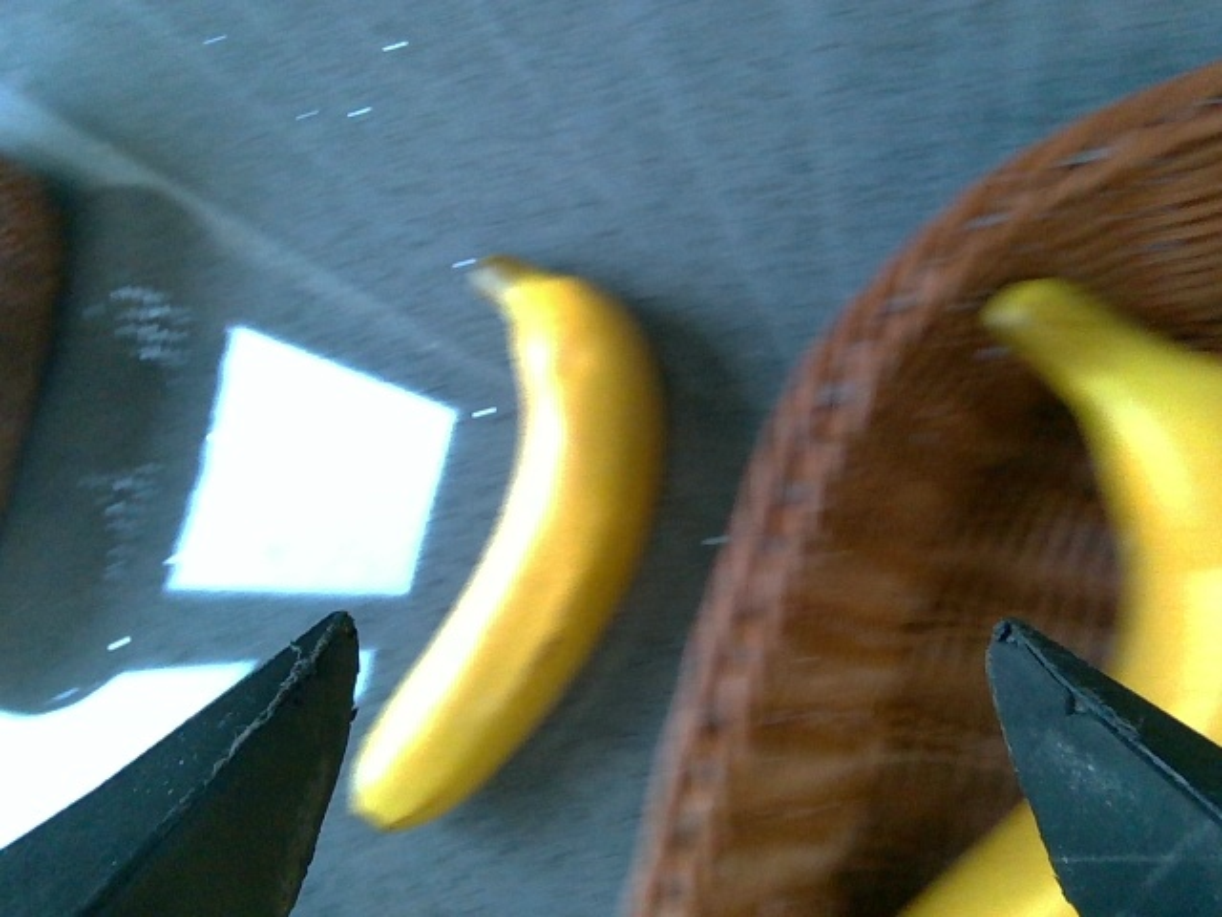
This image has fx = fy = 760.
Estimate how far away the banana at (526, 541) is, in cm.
22.8
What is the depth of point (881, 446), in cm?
17.4
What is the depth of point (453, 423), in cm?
28.6
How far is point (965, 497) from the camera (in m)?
0.191
